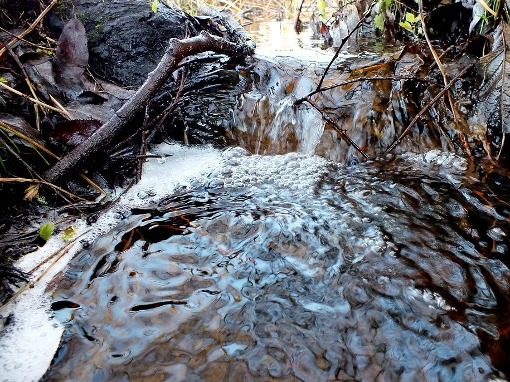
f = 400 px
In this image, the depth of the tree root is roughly 50.5 cm.
